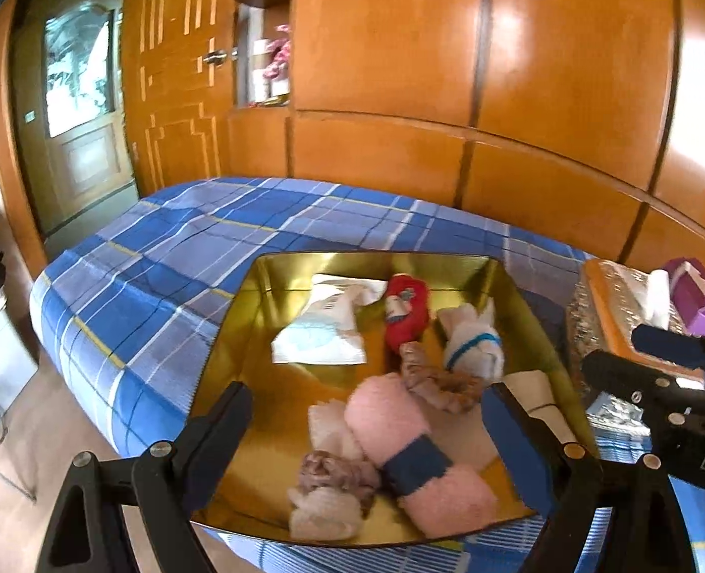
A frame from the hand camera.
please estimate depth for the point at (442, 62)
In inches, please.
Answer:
approx. 17.0 inches
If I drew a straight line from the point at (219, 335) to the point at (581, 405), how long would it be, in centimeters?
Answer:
approx. 28.8 centimeters
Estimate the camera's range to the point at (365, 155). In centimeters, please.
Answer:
approx. 59.8 centimeters
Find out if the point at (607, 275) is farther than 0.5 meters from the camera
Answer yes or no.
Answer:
no
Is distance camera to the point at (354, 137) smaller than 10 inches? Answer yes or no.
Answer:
no
